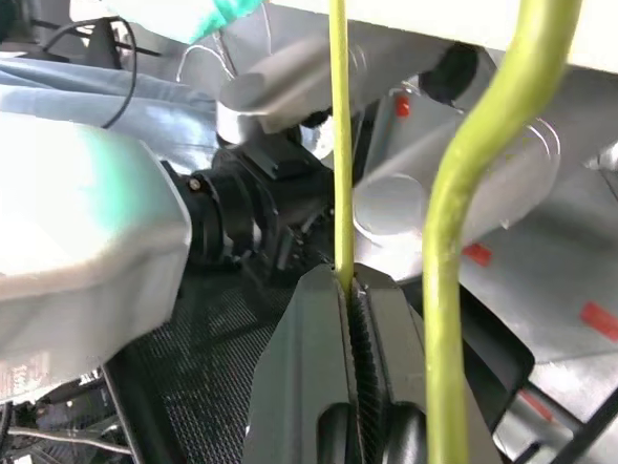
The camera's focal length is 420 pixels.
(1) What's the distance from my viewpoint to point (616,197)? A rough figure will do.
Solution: 781 mm.
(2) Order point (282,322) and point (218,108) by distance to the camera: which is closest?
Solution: Point (282,322).
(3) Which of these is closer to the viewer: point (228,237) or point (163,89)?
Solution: Point (228,237).
